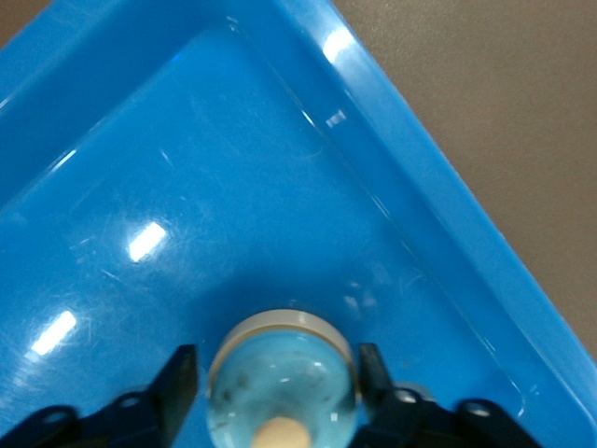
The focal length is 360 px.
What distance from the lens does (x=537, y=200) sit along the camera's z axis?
0.153 m

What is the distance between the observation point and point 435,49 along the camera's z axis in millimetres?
145

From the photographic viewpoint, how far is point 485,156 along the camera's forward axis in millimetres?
151

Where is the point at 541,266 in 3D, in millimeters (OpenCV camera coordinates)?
(106, 18, 157)

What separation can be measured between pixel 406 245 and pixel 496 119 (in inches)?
2.53

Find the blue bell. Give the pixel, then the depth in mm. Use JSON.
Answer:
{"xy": [283, 385], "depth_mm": 120}

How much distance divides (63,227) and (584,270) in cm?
22.5

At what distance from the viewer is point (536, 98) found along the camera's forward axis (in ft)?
0.484

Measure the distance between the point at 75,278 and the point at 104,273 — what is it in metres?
0.013

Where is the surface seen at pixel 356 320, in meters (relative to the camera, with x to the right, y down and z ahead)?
(0.024, 0.041, 0.157)

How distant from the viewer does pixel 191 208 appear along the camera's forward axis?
5.89 inches

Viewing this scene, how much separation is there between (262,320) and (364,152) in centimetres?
7.6

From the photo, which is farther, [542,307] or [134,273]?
[134,273]

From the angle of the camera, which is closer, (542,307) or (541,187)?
(542,307)

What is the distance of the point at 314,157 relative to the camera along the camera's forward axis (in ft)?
0.480

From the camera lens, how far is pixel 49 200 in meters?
0.148

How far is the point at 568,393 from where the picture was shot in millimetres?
132
